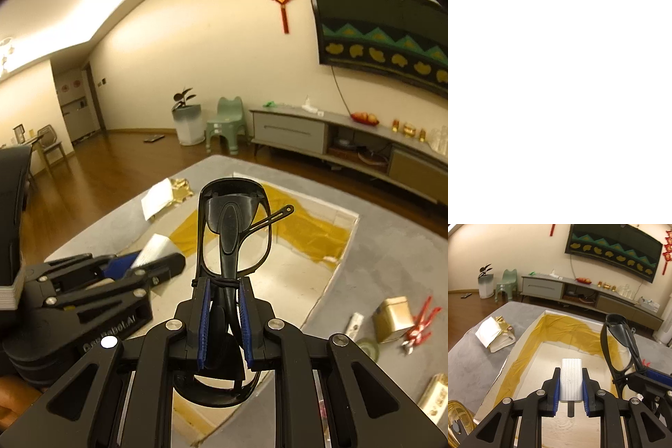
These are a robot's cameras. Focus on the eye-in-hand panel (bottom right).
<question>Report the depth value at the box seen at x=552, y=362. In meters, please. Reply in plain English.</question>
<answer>The camera is 0.321 meters from the box seen at x=552, y=362.</answer>
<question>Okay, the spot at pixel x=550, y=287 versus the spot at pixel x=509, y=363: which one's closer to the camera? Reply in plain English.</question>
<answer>The spot at pixel x=509, y=363, by the look of it.</answer>
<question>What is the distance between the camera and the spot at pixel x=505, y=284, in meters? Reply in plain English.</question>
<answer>About 1.491 meters from the camera.</answer>
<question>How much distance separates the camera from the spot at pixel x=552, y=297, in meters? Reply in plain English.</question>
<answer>1.523 meters or so.</answer>
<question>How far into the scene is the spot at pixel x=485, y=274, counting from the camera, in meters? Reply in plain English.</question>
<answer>About 1.599 meters from the camera.</answer>
